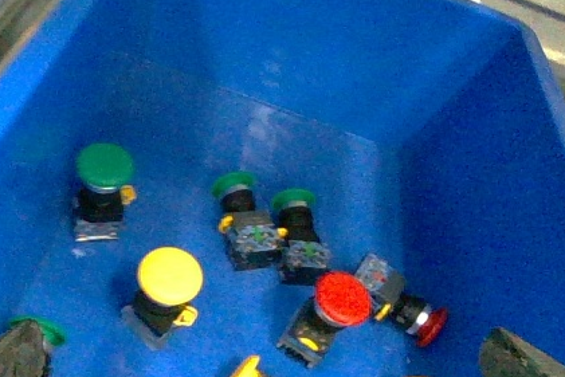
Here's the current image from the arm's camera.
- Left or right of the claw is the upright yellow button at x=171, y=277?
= left
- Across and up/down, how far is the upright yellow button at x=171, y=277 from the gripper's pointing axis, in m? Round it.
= 0.03 left, 0.12 down
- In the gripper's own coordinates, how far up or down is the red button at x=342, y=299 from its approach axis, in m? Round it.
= 0.15 down
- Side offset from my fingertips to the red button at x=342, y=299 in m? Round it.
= 0.08 right
